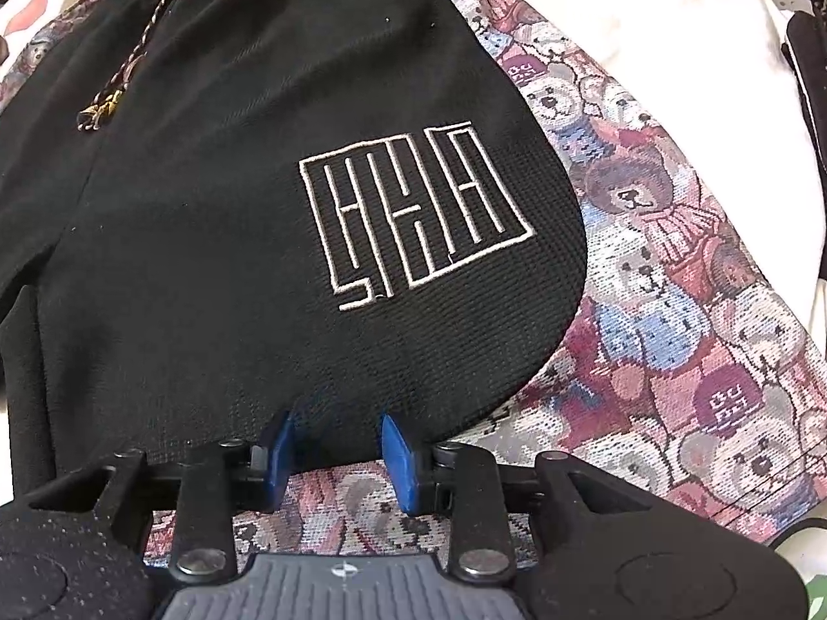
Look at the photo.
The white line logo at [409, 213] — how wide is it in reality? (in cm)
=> About 8.1 cm.
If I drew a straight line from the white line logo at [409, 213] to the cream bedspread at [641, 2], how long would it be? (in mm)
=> I get 231 mm.
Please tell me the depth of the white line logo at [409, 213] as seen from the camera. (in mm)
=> 192 mm.
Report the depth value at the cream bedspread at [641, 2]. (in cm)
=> Roughly 21.8 cm from the viewpoint.
